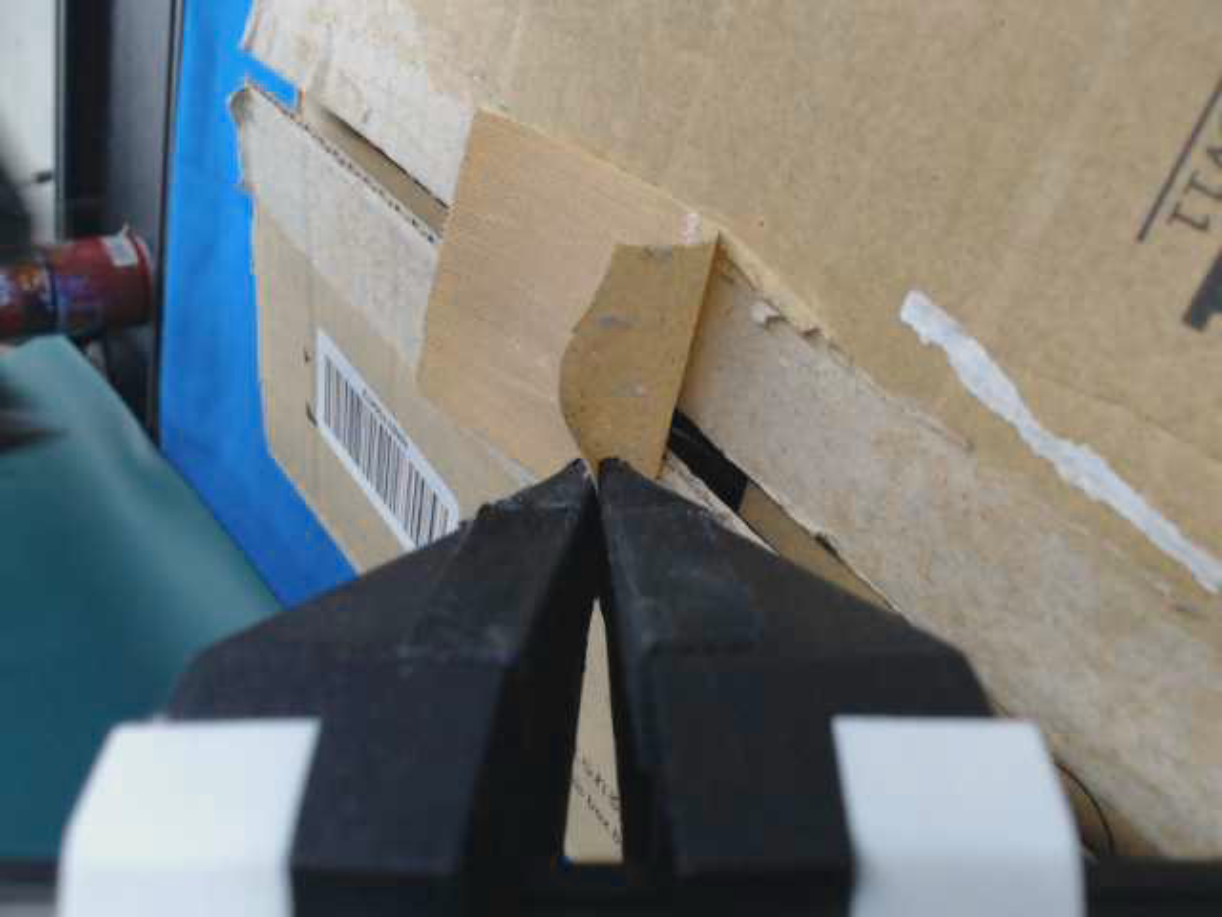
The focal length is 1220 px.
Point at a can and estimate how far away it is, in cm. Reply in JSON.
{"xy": [79, 287], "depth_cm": 78.9}
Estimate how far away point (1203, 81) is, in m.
0.099
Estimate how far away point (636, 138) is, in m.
0.156
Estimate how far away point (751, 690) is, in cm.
7.2
